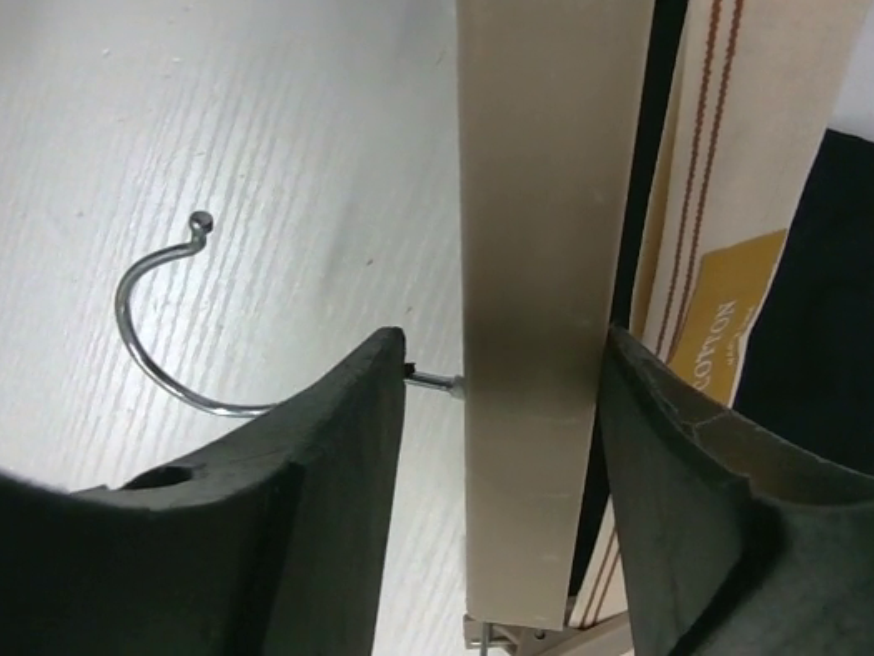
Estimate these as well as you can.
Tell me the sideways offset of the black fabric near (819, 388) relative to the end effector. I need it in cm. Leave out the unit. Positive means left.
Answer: -11.4
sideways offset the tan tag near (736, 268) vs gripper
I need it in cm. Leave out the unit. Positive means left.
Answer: -4.6
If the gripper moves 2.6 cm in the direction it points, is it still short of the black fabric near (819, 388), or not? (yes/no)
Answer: Yes
